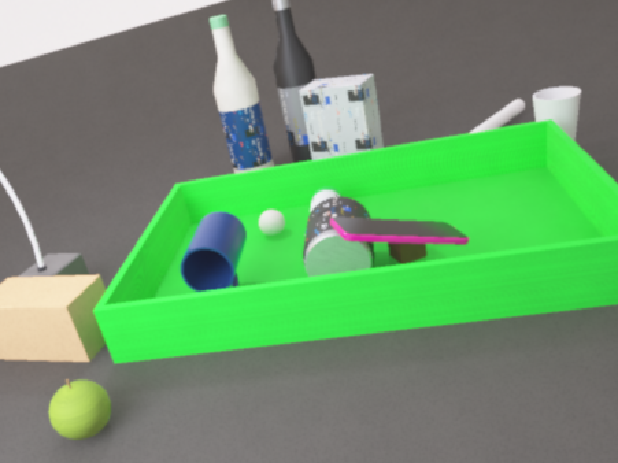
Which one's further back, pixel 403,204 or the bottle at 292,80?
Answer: The farther one is the bottle at 292,80.
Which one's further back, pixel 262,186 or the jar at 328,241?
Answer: The farther one is pixel 262,186.
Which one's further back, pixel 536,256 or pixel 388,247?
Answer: The farther one is pixel 388,247.
